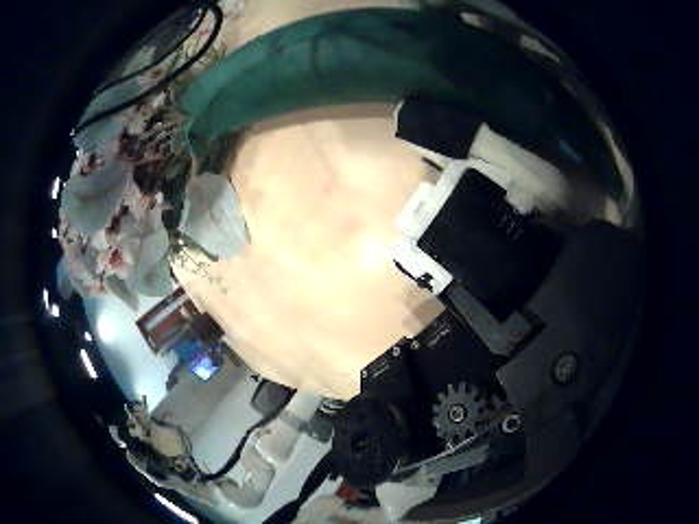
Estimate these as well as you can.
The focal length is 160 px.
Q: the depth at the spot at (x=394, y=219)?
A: About 0.075 meters.
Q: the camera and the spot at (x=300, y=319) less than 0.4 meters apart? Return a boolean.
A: True
